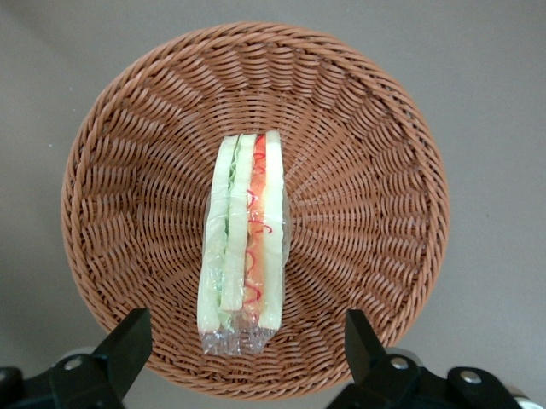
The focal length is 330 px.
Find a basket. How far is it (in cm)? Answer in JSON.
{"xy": [384, 170], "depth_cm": 28.0}
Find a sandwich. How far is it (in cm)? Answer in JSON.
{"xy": [243, 231], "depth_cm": 21.1}
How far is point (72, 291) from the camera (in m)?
0.311
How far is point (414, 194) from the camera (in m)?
0.259
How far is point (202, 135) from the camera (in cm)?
28.0
